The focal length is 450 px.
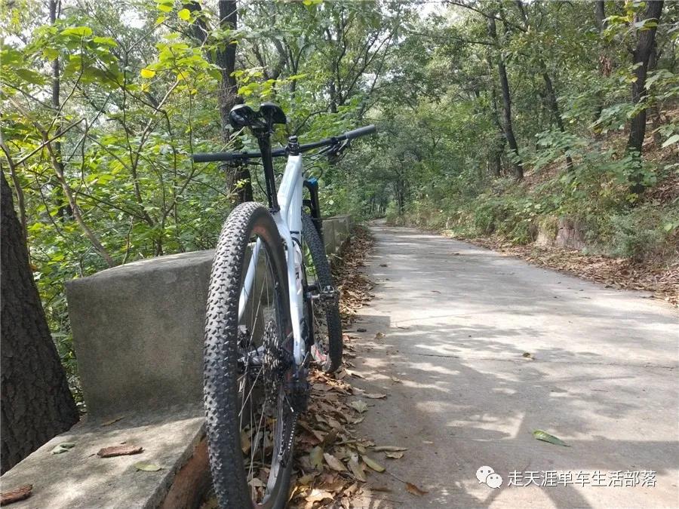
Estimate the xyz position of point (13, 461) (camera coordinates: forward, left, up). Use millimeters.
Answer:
(2066, 1496, -951)

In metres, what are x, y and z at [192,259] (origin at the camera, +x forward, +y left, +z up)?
(2.18, 0.71, -0.02)

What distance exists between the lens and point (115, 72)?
2.90 metres

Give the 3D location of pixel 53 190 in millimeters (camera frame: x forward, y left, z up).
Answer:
(3342, 2122, 475)

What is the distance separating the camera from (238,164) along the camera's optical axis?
102 inches

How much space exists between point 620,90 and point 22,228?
10113 mm

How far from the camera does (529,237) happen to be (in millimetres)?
11531

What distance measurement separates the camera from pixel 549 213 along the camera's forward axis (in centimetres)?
1066

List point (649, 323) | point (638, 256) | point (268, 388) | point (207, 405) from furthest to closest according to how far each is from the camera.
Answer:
point (638, 256)
point (649, 323)
point (268, 388)
point (207, 405)

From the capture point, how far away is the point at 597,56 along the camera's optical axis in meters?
9.96

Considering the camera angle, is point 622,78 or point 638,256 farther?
point 622,78

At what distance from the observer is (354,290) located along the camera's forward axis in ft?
20.1

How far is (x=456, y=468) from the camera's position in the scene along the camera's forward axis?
7.21 ft

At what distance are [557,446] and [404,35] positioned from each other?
58.6 ft

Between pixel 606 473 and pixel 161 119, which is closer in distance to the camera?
pixel 606 473

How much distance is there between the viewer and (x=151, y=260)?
2.35 meters

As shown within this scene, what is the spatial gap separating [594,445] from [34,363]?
2.82 metres

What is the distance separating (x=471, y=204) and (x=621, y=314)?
47.0 feet

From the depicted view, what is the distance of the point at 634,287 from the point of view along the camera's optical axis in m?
5.97

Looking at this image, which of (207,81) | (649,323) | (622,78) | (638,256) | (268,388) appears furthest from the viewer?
(622,78)

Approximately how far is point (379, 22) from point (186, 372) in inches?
170

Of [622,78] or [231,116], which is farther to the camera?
[622,78]

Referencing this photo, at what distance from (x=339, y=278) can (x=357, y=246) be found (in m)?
6.02
